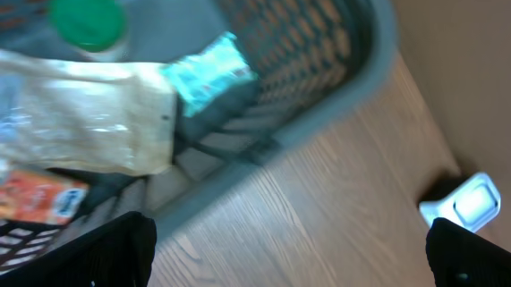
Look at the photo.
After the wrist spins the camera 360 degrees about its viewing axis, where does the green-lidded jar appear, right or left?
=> left
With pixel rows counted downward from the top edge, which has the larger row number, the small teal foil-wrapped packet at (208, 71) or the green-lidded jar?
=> the small teal foil-wrapped packet
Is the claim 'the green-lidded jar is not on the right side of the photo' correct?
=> yes
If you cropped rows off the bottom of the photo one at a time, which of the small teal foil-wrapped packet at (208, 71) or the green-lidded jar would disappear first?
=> the small teal foil-wrapped packet
